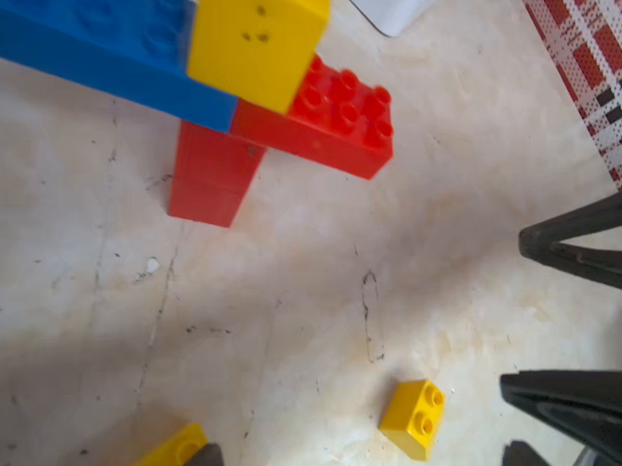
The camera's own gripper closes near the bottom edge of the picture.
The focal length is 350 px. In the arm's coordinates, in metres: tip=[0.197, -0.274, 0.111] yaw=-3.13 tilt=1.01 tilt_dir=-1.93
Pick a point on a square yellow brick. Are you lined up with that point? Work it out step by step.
Square yellow brick: at (261, 14)
Where the gripper would land, going straight down: (261, 454)
Error right in the picture ~ -0.048 m
Error up in the picture ~ 0.101 m
Picture right, in the arm's axes = (cos(yaw), sin(yaw)) = (cos(-3.13), sin(-3.13)) = (-1.000, -0.012)
Picture up, in the arm's axes = (-sin(yaw), cos(yaw)) = (0.012, -1.000)
Move = error right * picture right + error up * picture up = -0.048 * (-1.000, -0.012) + 0.101 * (0.012, -1.000) = (0.049, -0.100) m
New position = tip + move = (0.197, -0.274) + (0.049, -0.100) = (0.246, -0.374) m
Distance to move = sqrt(0.049**2 + (-0.100)**2) = 0.111 m
Lined up (within 0.02 m)? 0.111 >= 0.02, so no
